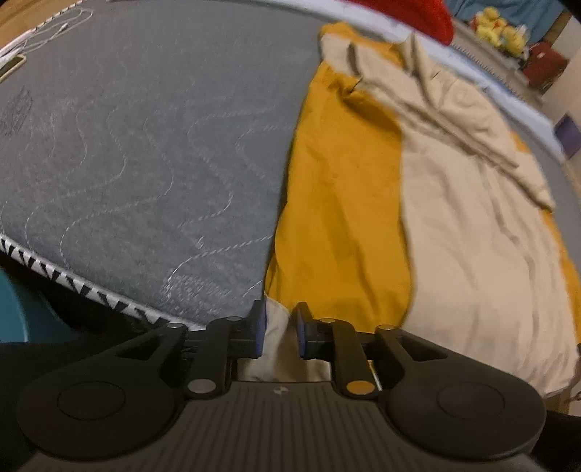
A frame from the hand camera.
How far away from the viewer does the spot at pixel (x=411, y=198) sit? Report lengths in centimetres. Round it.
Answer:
26
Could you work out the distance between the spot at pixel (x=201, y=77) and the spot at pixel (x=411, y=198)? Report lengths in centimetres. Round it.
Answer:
30
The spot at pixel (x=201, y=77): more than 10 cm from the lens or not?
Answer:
yes
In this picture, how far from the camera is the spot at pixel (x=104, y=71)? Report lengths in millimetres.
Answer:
276
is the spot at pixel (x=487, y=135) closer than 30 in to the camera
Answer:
yes
